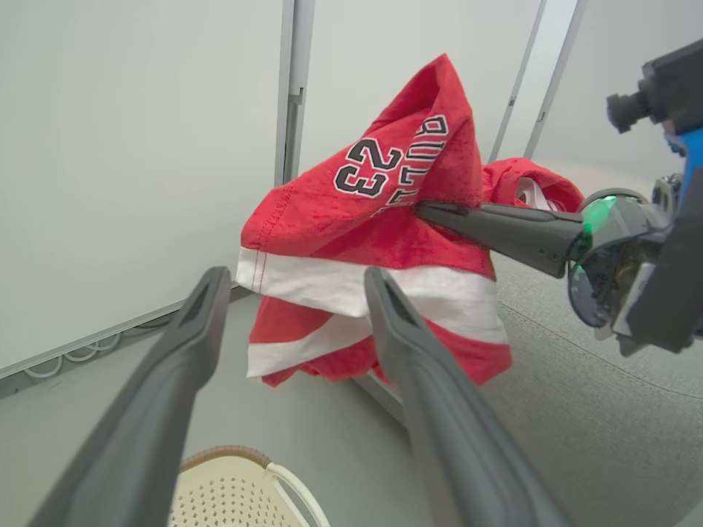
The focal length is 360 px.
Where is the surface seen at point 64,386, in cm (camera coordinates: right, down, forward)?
(-52.9, 23.0, 59.5)

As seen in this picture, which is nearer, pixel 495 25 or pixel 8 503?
pixel 8 503

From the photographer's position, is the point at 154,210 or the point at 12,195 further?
the point at 154,210

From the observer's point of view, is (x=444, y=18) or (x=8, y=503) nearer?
(x=8, y=503)

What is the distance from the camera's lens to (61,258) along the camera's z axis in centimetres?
51.4

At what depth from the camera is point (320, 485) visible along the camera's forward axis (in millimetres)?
545

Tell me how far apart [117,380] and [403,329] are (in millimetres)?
742

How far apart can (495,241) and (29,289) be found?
0.657 m

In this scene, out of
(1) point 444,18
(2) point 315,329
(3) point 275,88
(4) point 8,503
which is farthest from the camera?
(1) point 444,18

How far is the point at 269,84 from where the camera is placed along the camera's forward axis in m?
0.665

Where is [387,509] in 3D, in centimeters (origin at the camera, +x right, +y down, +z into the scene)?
(5.1, 36.3, 53.6)

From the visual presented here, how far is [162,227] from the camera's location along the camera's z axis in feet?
2.046

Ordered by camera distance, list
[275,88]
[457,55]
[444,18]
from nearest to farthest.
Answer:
[275,88] → [444,18] → [457,55]

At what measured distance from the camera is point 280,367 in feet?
0.804

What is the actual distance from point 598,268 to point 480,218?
5.4 cm

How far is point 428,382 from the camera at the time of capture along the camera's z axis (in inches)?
2.63

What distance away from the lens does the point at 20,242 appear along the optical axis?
46.1cm

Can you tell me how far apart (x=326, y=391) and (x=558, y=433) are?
407 mm

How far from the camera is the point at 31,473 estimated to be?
1.522 feet

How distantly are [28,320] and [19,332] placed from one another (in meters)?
0.024

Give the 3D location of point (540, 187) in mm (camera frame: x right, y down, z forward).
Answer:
(250, -102, 503)

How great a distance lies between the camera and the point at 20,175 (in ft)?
1.404

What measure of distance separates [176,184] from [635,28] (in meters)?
1.451
